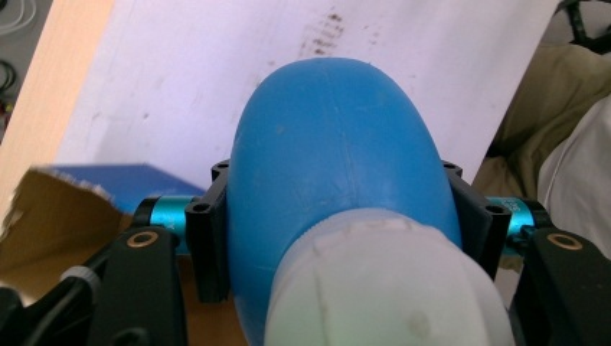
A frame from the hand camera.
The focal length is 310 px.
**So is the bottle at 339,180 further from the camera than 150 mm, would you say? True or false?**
false

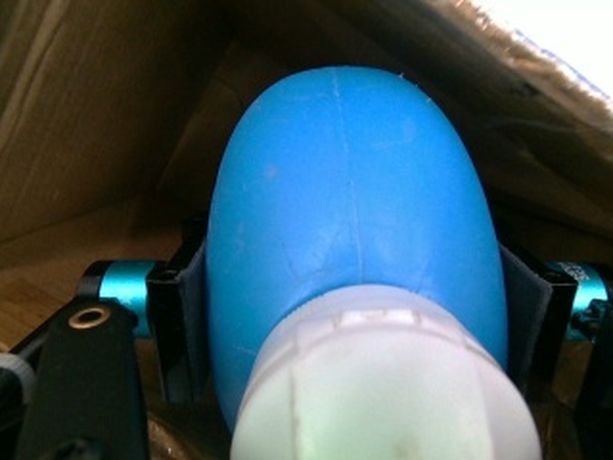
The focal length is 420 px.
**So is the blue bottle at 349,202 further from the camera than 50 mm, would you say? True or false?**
true

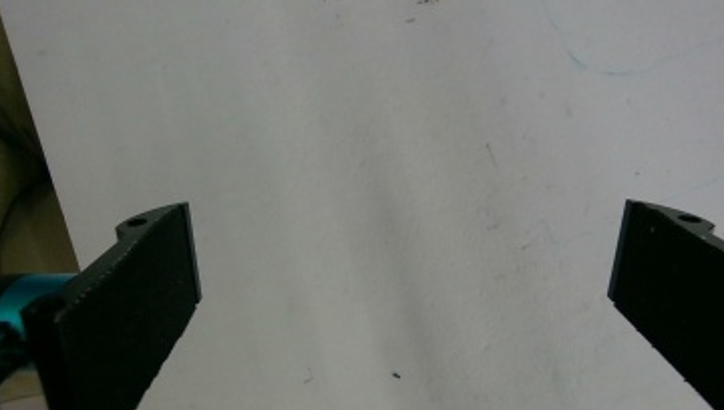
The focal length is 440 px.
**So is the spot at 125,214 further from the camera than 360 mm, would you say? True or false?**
false

